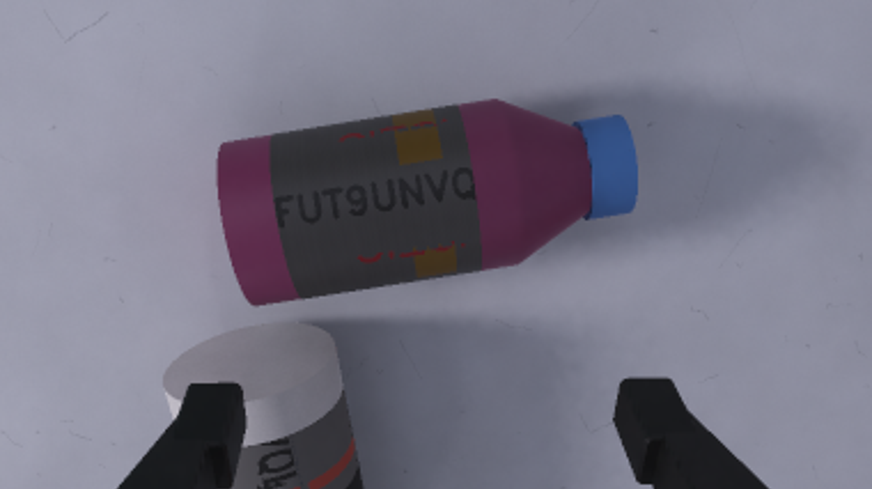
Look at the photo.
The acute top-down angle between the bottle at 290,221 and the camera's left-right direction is 8°.
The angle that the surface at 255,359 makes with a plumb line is 0°.
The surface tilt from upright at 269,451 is 78°.
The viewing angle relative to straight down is 19°.
